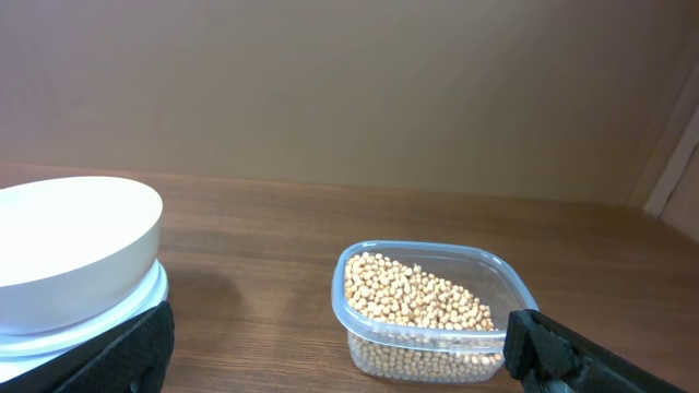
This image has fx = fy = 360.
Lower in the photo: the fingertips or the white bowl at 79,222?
the fingertips
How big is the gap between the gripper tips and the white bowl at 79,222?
approximately 369 mm
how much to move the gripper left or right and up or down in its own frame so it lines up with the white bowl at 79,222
268 mm to the left / 98 mm down
